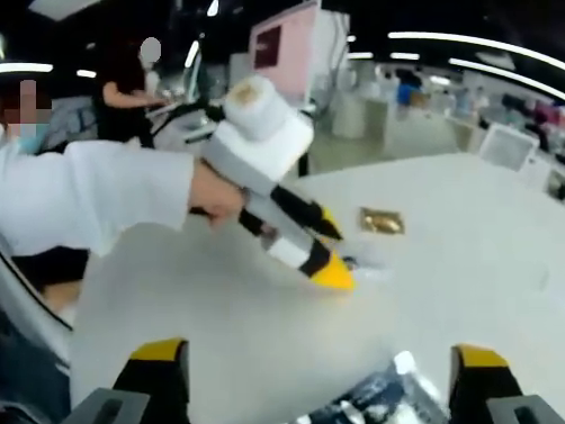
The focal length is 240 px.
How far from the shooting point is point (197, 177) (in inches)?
7.01

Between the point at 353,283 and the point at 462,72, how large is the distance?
4449 millimetres

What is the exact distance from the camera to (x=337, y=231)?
0.274m

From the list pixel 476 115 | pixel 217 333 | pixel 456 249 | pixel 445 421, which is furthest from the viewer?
pixel 476 115

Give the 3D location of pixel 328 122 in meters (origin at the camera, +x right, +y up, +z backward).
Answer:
(0.639, 1.344, -3.321)

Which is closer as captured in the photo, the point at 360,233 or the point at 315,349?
the point at 315,349

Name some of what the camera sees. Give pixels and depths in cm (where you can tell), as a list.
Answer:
- white sleeve (83, 201)
- gold sachet (382, 220): 32.4 cm
- clear sachet (367, 271)

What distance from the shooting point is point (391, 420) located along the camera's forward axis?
0.105 meters

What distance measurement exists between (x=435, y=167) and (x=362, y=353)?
559mm

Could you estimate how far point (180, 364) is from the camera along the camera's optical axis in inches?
3.12

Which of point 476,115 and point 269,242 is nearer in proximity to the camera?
point 269,242

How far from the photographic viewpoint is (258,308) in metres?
0.213

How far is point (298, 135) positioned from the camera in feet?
0.548

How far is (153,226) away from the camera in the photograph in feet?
1.170

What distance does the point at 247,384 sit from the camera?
0.484ft

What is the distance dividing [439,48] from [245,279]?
4.581 metres

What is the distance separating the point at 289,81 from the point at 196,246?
0.389 meters

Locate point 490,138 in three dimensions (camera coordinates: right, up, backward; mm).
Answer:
(1207, 488, -980)
